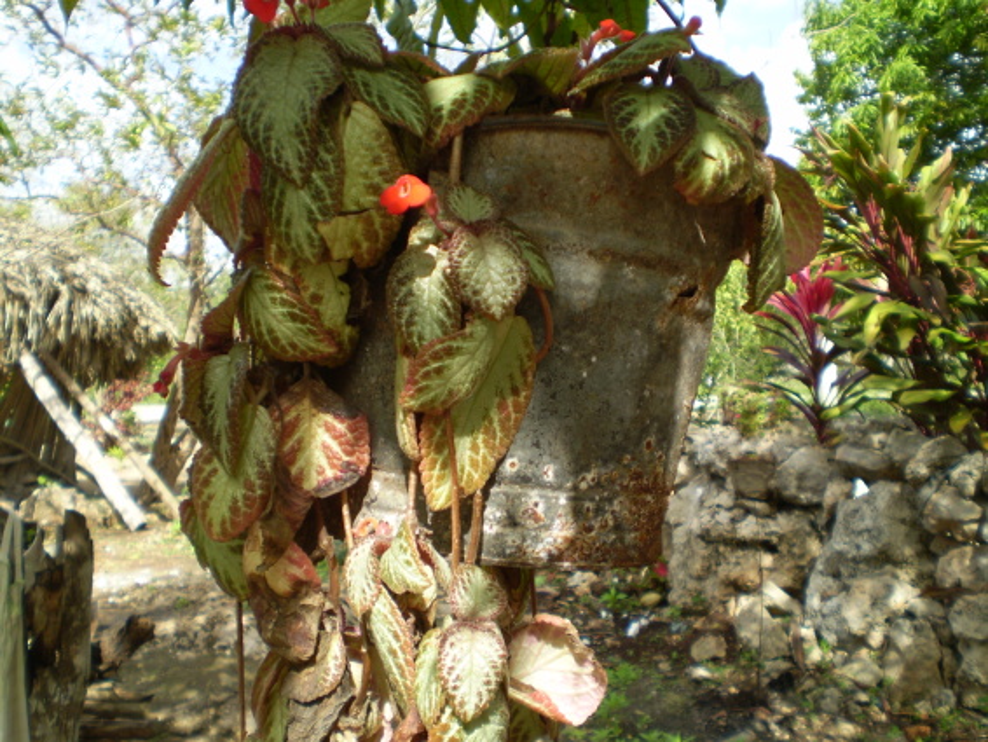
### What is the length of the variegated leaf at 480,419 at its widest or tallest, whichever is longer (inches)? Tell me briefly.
My estimate is 4.7 inches.

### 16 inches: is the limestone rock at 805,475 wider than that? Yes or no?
no

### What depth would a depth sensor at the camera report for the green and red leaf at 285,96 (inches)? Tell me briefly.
Maybe 27.0 inches.

